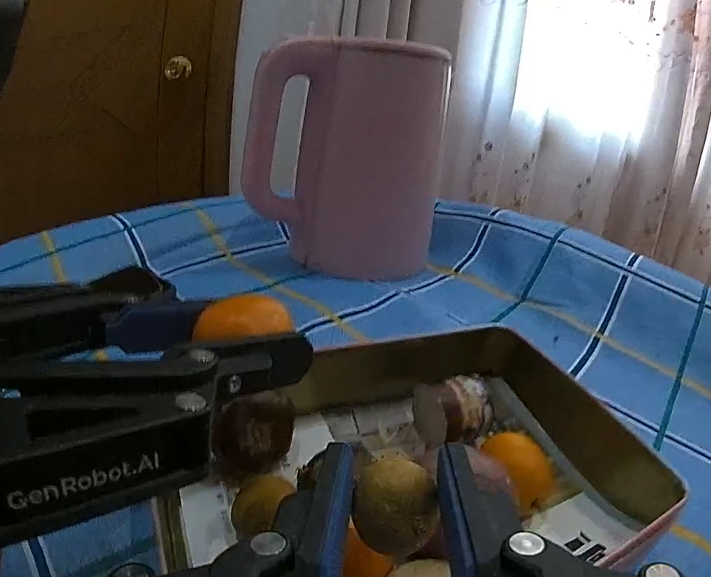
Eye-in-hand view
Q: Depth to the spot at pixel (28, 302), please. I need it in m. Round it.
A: about 0.13 m
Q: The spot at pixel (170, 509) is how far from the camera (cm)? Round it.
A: about 16 cm
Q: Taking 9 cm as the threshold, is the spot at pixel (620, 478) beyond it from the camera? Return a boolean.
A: true
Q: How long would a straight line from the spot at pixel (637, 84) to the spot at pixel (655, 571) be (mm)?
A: about 1399 mm
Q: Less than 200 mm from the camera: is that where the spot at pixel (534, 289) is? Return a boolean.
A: false
